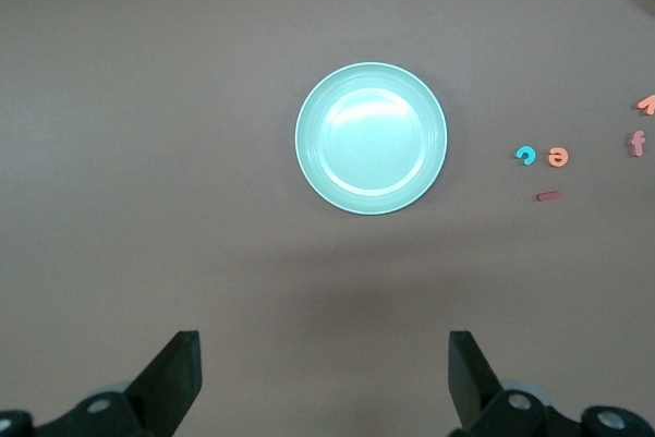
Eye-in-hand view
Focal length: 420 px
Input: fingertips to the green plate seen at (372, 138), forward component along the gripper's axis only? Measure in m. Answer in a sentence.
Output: In the pointing direction, the distance still to close between the jaws and the green plate seen at (372, 138) is 0.411 meters.
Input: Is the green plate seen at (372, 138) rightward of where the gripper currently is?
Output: Yes.
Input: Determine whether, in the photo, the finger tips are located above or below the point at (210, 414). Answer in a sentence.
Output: In the photo, the finger tips are above the point at (210, 414).
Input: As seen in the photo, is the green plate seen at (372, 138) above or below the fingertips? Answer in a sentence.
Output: In the photo, the green plate seen at (372, 138) is above the fingertips.
